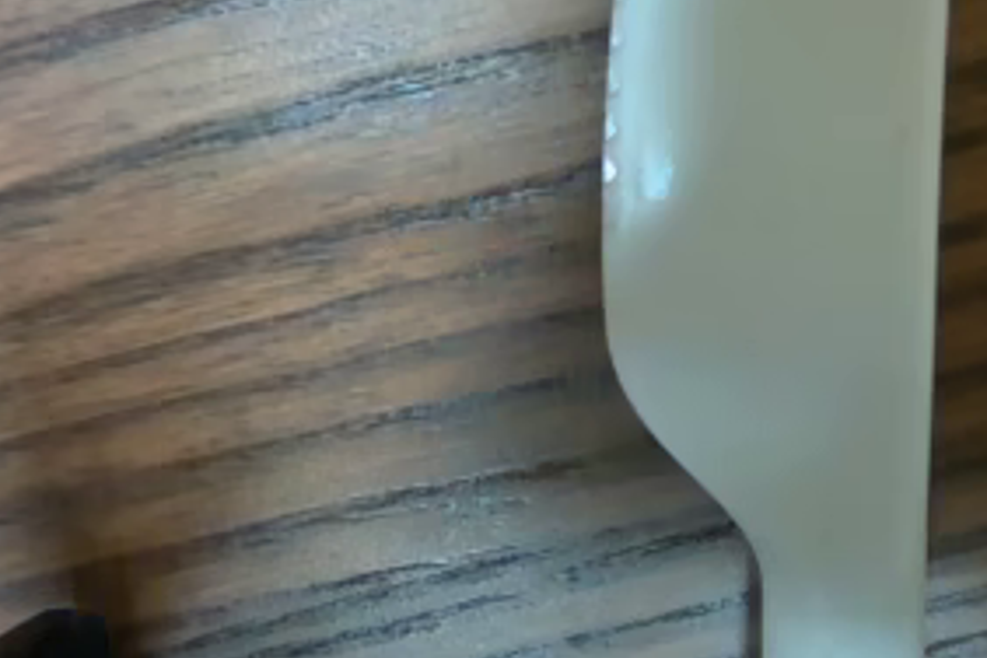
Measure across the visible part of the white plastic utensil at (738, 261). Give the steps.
Real size ~ 2.3 cm
Edges: (606, 257), (931, 268)
Size in the image = sqrt((931 - 606)**2 + (268 - 257)**2) = 325 px
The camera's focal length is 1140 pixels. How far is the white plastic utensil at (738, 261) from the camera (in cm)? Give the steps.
Distance from the camera = focal length * real size / size in the image = 1140 * 2.3 / 325 = 8.1 cm
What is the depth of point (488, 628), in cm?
9.6
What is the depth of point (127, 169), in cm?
8.2
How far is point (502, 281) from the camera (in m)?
0.084
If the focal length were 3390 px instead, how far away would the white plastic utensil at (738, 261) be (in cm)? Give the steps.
Distance from the camera = focal length * real size / size in the image = 3390 * 2.3 / 325 = 24.0 cm
